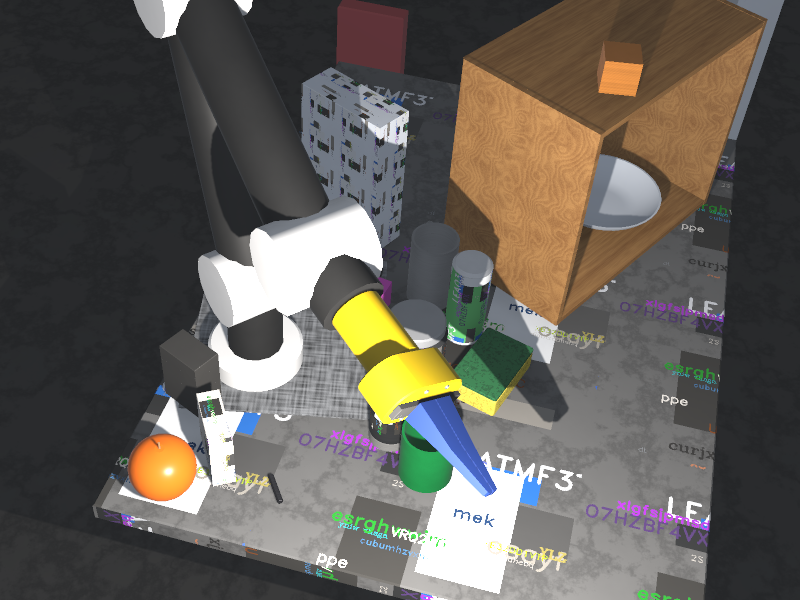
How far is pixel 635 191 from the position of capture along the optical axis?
1712mm

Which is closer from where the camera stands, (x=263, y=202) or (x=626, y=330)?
(x=263, y=202)

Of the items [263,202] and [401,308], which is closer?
[263,202]

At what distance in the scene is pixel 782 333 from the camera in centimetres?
271.0

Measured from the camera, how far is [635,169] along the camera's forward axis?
1722 millimetres

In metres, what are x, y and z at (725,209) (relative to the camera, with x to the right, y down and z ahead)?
(0.512, -0.142, 1.726)

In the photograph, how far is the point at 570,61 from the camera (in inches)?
55.13

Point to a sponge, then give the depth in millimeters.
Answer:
(492,370), 1411 millimeters

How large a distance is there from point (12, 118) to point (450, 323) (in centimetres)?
211.1

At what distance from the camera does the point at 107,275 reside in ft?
8.892

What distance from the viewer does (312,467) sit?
1.330 metres

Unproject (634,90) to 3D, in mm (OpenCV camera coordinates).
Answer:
(288, -257, 1348)

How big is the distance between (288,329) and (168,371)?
170 millimetres

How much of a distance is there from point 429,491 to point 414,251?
1.097ft

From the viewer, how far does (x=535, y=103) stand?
4.397 feet

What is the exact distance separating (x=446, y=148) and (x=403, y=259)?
279 mm

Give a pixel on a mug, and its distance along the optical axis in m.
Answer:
(431, 266), 1.469 m

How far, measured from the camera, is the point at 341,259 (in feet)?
3.512

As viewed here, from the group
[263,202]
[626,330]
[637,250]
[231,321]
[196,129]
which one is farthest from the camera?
[637,250]
